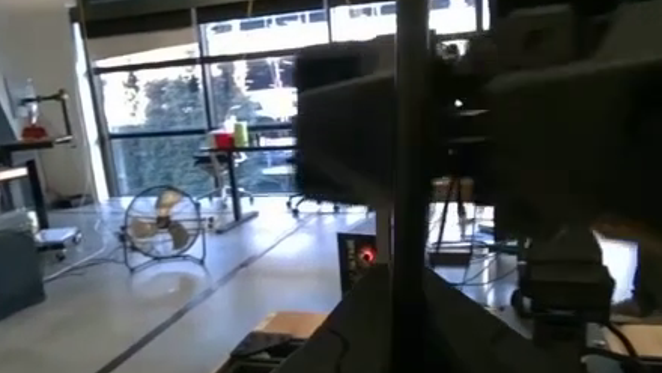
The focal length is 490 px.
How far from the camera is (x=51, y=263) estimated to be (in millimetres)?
4055

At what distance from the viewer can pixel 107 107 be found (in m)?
5.51

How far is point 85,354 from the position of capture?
2.62m

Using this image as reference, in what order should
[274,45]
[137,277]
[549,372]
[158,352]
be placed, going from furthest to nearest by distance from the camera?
[274,45]
[137,277]
[158,352]
[549,372]

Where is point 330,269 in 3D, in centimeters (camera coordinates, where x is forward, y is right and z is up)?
(360.3, -0.3, -62.1)

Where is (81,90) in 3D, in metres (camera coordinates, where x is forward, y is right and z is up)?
(5.398, -2.676, 1.025)

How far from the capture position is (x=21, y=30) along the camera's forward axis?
5023mm

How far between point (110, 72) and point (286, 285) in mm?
3516

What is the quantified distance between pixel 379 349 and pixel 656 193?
8.4 centimetres

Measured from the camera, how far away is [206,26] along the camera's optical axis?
5.23m

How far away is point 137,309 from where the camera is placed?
317.3cm

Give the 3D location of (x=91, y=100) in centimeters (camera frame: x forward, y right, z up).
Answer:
(544.3, -260.3, 93.6)

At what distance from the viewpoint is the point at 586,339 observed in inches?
19.27

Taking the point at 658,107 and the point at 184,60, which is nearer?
the point at 658,107

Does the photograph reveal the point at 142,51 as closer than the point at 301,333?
No

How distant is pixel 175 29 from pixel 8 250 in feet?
9.61

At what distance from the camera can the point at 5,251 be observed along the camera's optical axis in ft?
10.73

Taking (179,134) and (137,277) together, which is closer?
(137,277)

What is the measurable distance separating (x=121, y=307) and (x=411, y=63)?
11.593 feet

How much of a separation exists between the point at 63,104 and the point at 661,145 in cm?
586.2

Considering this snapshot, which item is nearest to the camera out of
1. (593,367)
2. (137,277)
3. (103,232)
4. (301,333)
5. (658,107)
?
(658,107)

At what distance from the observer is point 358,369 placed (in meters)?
0.06

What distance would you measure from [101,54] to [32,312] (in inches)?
125.01
